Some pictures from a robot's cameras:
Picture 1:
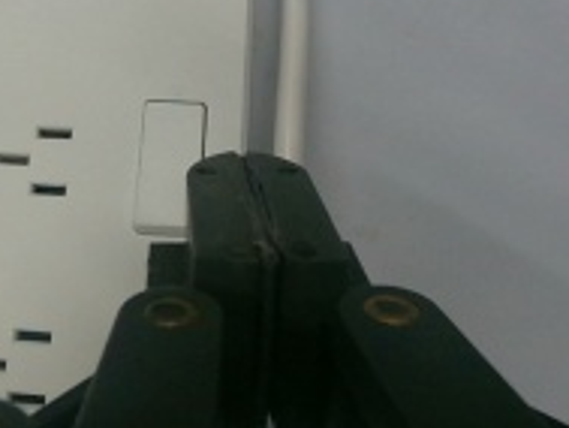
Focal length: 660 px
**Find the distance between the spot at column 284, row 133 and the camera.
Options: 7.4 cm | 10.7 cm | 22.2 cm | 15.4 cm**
15.4 cm

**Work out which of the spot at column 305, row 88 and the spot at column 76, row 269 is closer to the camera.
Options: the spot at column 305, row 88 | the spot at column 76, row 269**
the spot at column 76, row 269

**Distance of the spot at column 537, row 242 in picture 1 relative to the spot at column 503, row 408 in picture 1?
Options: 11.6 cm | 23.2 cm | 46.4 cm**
11.6 cm

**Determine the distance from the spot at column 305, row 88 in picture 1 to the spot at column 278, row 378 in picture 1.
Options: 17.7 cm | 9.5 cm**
9.5 cm

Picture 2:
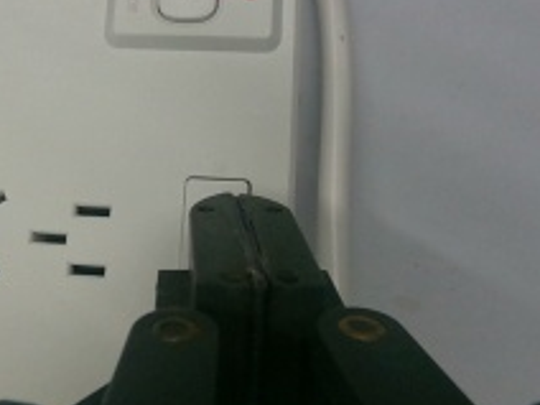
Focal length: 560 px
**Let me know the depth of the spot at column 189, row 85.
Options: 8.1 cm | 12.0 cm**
12.0 cm

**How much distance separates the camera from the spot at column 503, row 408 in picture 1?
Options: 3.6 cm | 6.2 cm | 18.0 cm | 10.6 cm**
6.2 cm

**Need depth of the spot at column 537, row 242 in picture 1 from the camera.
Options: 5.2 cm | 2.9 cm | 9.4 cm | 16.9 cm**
16.9 cm

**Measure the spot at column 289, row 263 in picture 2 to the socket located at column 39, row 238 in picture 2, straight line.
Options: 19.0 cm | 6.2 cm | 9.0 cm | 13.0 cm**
6.2 cm

